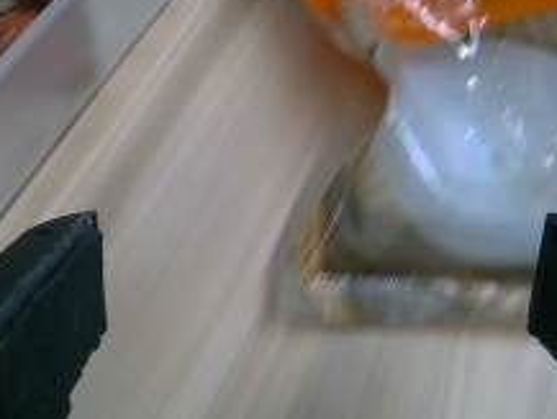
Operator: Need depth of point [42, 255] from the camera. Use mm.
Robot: 77 millimetres
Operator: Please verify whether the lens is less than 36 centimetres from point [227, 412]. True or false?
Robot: true
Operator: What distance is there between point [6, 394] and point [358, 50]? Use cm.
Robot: 15.4 centimetres
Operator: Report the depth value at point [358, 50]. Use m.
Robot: 0.186 metres
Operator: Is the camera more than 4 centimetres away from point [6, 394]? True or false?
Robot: true
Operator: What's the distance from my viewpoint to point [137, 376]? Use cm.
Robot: 14.6 centimetres
